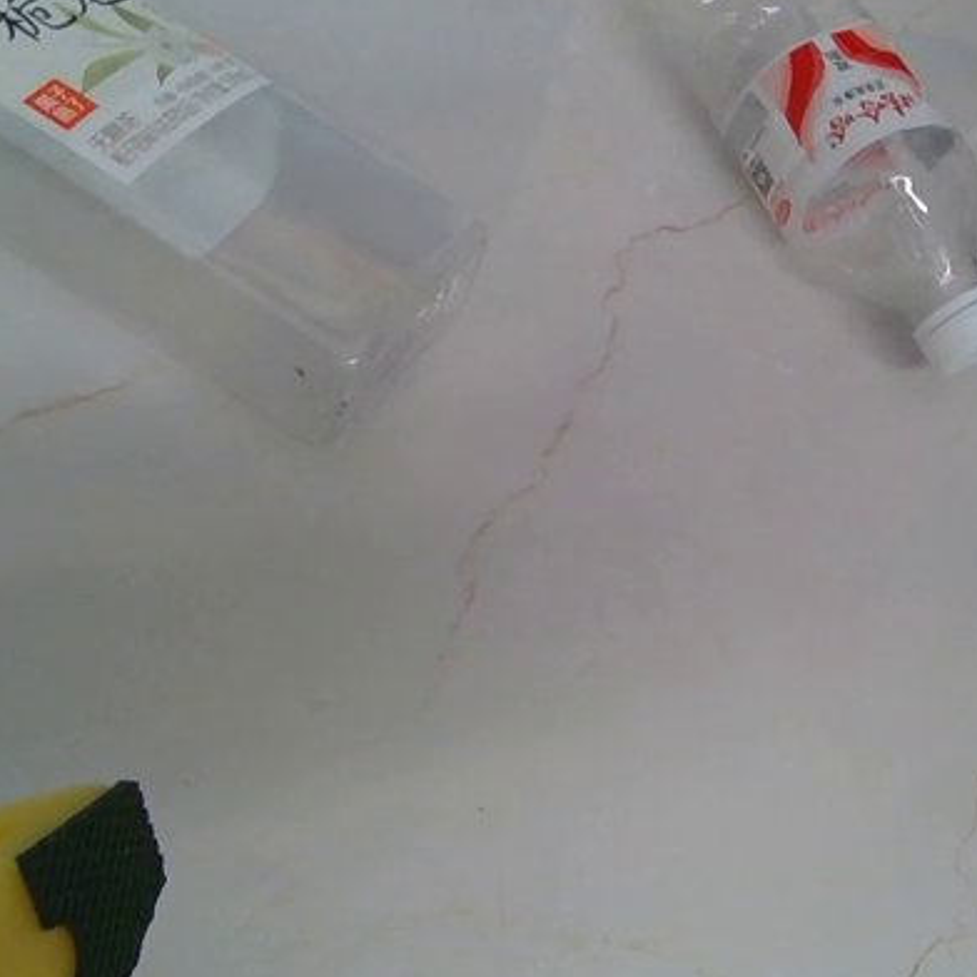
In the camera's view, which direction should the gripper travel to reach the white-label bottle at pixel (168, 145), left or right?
Left.
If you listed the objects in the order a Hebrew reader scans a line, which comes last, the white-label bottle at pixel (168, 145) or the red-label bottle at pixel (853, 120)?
The white-label bottle.
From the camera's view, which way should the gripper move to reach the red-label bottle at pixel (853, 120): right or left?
Right.
